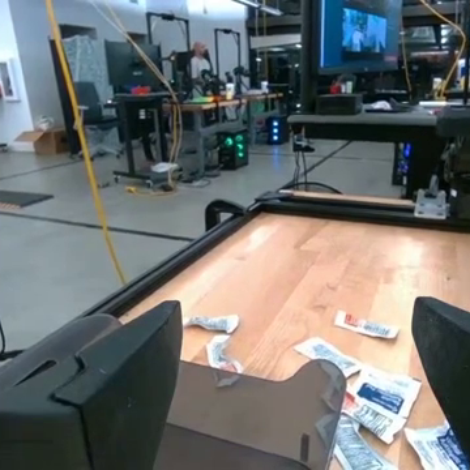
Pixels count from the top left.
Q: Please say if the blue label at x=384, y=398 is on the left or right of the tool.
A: Confirmed: right.
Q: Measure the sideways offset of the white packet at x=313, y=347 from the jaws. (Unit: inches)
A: I'd say 1.7 in right.
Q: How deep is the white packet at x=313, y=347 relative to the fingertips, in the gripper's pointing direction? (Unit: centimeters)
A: Something like 24.6 cm.
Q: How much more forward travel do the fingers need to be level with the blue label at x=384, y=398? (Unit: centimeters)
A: 17.3 cm in the pointing direction.
